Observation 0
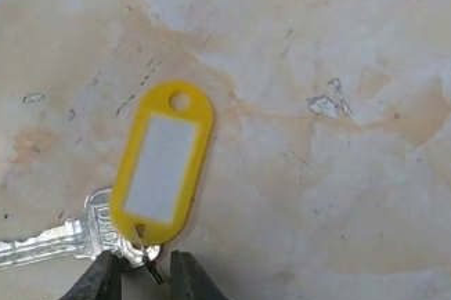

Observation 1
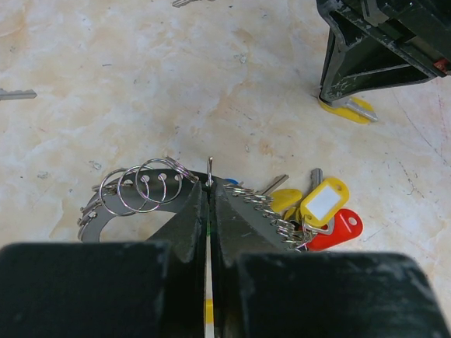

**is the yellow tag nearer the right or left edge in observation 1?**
right

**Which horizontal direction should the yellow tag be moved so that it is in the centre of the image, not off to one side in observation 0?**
right

